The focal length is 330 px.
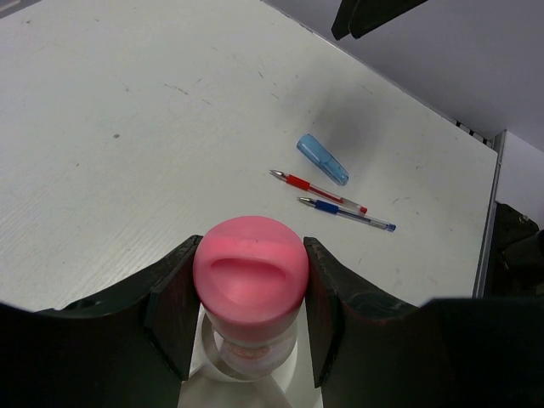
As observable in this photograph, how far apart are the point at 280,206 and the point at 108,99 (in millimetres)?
249

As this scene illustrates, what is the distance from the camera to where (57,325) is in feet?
0.149

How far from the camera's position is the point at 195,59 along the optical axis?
0.481 meters

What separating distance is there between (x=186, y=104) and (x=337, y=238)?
26.1 centimetres

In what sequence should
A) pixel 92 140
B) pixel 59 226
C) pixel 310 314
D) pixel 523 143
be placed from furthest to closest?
1. pixel 523 143
2. pixel 92 140
3. pixel 59 226
4. pixel 310 314

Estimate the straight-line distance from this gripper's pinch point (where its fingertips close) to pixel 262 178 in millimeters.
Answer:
277

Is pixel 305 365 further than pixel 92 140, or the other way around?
pixel 92 140

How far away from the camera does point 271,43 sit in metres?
0.546

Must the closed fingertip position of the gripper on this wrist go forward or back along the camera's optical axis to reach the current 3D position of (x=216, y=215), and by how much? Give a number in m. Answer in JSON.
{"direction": "forward", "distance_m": 0.232}

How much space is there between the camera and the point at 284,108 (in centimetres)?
48.8

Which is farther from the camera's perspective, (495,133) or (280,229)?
(495,133)

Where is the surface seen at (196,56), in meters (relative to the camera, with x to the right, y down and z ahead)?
(-0.100, -0.220, 0.485)

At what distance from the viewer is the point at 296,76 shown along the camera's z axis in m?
0.526

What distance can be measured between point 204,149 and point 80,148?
0.456 feet

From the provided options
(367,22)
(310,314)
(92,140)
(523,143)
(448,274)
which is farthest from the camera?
(523,143)

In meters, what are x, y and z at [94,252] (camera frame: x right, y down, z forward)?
(-0.168, 0.044, 0.326)

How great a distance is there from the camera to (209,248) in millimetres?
119

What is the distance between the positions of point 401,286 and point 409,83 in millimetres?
411

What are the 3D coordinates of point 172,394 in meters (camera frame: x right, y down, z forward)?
(-0.027, 0.056, 0.098)

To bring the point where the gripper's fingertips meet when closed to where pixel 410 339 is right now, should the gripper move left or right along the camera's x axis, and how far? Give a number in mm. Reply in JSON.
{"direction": "right", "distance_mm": 25}

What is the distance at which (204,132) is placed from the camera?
16.86 inches

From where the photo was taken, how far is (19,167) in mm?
342

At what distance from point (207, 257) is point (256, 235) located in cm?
1.9

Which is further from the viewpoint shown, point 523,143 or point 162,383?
point 523,143

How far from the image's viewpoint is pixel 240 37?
530 millimetres

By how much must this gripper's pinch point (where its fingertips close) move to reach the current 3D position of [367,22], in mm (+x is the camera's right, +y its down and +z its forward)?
(84, -159, 106)

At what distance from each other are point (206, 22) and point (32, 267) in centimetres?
43.0
